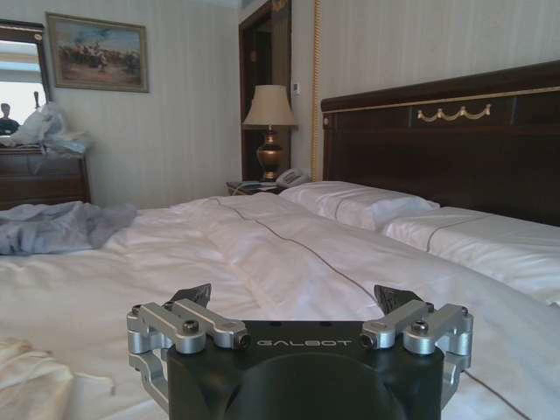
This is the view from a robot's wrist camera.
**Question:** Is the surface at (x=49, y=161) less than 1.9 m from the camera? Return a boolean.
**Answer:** False

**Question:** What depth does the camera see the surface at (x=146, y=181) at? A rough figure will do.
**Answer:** 3.6 m.

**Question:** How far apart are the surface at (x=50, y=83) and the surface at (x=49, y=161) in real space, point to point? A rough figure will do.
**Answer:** 0.8 m.

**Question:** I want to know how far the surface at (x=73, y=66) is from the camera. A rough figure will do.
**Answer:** 3.1 m.

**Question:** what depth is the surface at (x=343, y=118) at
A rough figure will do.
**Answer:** 2.1 m.

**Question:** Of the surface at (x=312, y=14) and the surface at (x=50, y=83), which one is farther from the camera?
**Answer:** The surface at (x=50, y=83).

